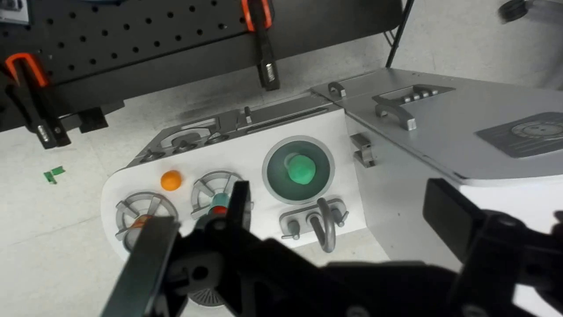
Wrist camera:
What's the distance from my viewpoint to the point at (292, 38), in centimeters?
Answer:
37.3 cm
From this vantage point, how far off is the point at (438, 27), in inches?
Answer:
40.1 in
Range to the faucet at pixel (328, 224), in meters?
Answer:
0.584 m
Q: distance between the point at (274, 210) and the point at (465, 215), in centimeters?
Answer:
63.4 cm
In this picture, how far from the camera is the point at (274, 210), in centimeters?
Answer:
74.8 cm
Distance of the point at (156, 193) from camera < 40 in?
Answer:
yes
